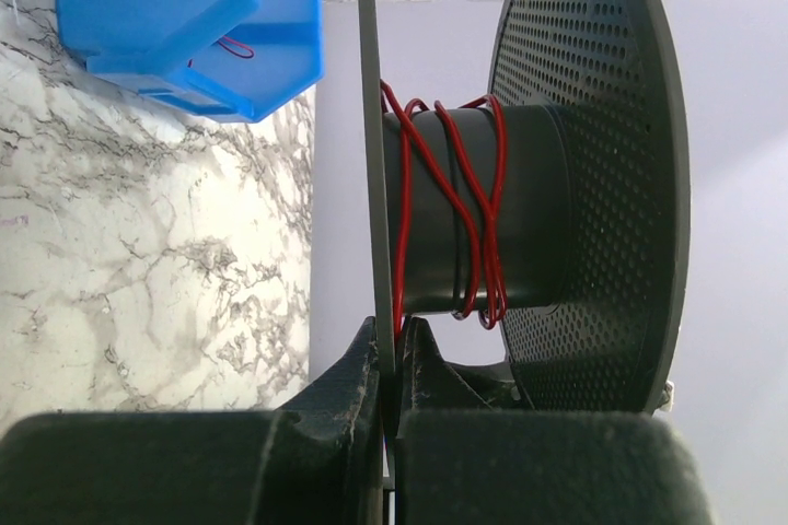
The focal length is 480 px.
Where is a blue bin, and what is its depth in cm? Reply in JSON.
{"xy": [142, 43], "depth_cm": 24.7}
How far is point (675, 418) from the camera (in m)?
0.737
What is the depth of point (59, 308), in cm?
25.3
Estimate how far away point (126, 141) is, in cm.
30.9
